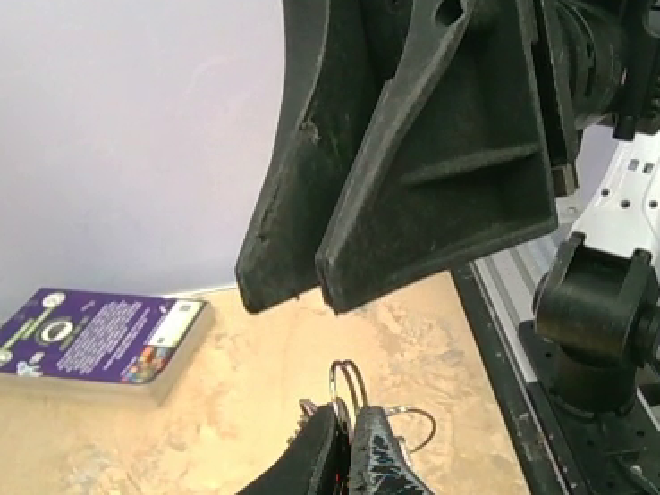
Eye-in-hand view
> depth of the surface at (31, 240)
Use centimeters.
about 76.7 cm
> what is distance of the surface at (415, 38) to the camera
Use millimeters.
about 180 mm
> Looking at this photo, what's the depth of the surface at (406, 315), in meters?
about 0.683 m
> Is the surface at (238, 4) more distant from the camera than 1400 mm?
no
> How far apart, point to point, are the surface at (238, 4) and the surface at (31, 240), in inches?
about 13.3 in
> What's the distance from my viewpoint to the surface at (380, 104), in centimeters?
about 17.4 cm
